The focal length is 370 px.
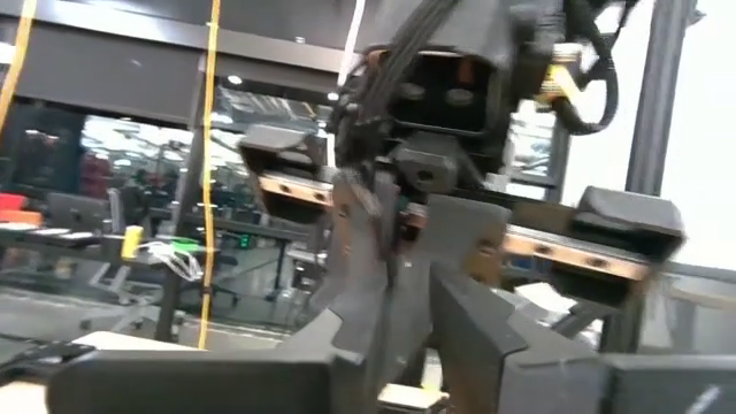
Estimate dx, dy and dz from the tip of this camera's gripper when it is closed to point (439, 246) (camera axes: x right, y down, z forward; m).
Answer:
(0.016, -0.005, 0.033)

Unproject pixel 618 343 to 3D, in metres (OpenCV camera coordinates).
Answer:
(0.301, 0.162, 0.449)

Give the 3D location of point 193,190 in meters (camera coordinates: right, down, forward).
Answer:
(-1.525, -0.176, 3.181)

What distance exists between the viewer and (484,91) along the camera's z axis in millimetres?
137

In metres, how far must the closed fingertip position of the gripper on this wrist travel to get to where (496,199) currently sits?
0.07

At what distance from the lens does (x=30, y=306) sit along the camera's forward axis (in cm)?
274.0

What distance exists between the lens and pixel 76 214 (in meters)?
1.82

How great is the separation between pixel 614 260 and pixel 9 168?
4.25 meters

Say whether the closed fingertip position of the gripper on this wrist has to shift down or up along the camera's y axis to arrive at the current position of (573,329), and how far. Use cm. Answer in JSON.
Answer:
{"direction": "down", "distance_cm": 12.7}

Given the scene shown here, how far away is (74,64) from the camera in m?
2.99

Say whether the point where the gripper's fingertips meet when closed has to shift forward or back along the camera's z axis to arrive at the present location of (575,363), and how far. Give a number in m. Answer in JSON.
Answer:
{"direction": "back", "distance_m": 0.068}

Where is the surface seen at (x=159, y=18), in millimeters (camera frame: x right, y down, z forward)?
(-1714, -1550, 2975)

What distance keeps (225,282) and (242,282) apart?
15.4cm

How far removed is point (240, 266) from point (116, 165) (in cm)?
137.8

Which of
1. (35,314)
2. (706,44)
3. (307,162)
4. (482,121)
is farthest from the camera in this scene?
(35,314)

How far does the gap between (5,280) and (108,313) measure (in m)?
1.03

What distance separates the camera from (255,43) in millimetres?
3030

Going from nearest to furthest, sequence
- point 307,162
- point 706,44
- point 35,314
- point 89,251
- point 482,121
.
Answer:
point 482,121 → point 307,162 → point 706,44 → point 89,251 → point 35,314

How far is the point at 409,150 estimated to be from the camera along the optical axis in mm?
159

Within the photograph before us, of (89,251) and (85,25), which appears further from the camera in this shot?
(85,25)

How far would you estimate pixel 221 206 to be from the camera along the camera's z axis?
3.46 metres

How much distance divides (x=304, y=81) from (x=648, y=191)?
3.03 metres

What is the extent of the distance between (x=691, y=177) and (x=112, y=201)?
3074 millimetres

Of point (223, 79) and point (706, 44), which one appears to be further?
point (223, 79)

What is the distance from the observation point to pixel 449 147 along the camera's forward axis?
6.21 inches

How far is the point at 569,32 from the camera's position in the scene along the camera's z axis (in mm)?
171

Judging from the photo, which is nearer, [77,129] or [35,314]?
[35,314]
